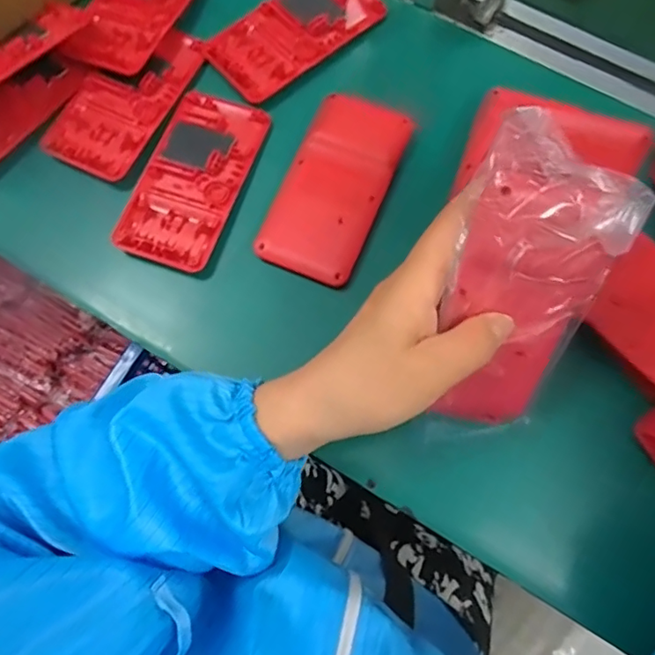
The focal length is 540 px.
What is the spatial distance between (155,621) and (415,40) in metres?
0.386

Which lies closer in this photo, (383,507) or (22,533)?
(22,533)

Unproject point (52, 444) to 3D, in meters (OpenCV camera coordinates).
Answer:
(-0.137, 0.058, 0.270)

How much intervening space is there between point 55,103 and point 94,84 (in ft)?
0.096

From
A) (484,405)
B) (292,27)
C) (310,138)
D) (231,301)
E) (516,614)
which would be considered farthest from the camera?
(516,614)

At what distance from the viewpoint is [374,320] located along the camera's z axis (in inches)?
9.41

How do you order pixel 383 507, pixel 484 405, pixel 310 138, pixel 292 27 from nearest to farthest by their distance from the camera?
pixel 484 405 → pixel 310 138 → pixel 292 27 → pixel 383 507

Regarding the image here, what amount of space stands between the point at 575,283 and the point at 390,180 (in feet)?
0.470

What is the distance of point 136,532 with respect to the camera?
0.235 m

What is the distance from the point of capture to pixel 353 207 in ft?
1.086

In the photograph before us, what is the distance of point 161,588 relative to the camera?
0.240m

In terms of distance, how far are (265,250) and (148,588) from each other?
7.43 inches

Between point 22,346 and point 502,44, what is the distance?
2.680 ft

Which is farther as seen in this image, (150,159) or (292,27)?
(292,27)

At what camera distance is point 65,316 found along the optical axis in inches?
34.81

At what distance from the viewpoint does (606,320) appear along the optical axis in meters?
0.293

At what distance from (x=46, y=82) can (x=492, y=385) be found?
34.7 centimetres

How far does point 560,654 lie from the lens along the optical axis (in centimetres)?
58.0

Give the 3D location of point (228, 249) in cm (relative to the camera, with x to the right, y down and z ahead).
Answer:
(-8.6, -6.8, 47.5)

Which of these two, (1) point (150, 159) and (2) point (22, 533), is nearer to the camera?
(2) point (22, 533)

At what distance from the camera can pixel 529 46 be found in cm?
38.3

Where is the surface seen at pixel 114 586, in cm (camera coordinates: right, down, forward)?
(-8.7, 10.6, 22.3)

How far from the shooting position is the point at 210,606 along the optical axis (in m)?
0.288
